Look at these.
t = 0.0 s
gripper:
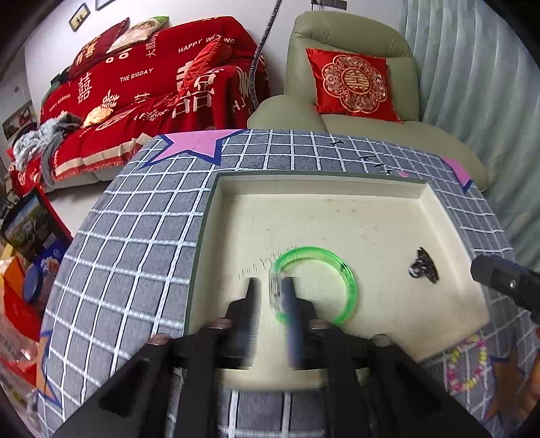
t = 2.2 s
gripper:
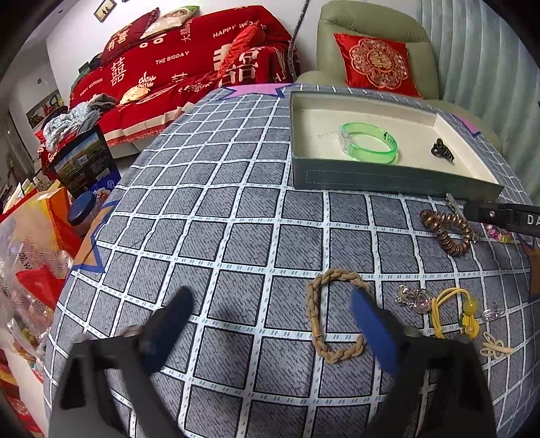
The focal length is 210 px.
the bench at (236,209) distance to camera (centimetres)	18.2
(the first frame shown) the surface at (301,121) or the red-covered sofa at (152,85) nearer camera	surface at (301,121)
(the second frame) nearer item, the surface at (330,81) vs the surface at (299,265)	surface at (299,265)
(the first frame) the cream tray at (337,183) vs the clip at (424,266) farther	cream tray
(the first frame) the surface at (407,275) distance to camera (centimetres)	18.1
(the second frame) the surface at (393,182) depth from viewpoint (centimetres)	16.9
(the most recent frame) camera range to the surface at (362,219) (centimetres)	16.4
